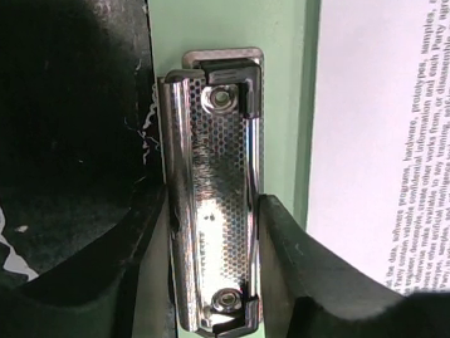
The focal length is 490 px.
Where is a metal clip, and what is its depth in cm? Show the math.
Position in the image: (210, 99)
Edges: (169, 195), (258, 195)
Span in pixels = 258 - 169 = 89 px
Actual span ≈ 2.6 cm
Distance from the camera = focal length * actual span / span in pixels = 490 * 2.6 / 89 = 14.3 cm
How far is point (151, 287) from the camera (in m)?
0.081
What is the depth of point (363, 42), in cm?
14.6
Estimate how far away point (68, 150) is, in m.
0.133
